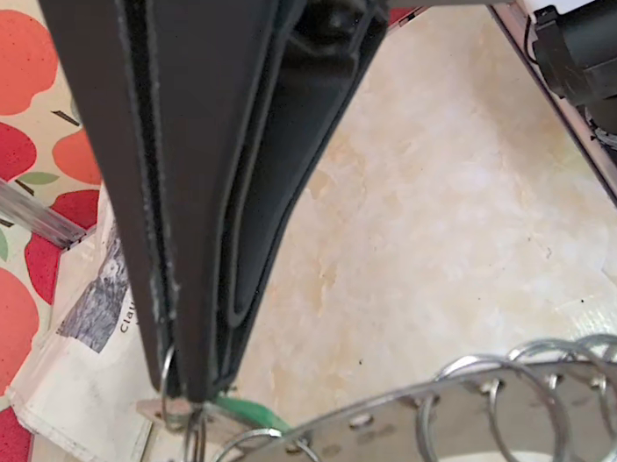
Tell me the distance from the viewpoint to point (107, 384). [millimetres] approximately 633 mm
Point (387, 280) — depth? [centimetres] approximately 57.8 cm
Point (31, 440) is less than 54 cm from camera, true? nope
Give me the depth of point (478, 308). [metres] approximately 0.522 m
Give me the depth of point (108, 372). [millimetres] approximately 637 mm
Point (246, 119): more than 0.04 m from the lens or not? yep
